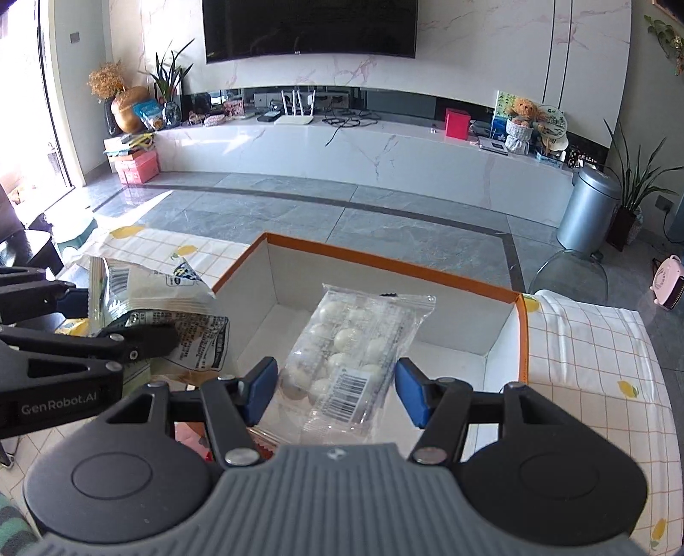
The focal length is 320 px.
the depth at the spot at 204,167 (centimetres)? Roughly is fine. 181 centimetres
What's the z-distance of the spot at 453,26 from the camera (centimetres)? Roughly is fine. 110 centimetres
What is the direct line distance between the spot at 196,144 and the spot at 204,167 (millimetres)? 165 millimetres
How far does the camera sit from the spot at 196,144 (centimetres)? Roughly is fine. 170 centimetres
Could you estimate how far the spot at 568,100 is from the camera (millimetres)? 1129 millimetres
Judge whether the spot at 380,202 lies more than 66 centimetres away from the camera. yes
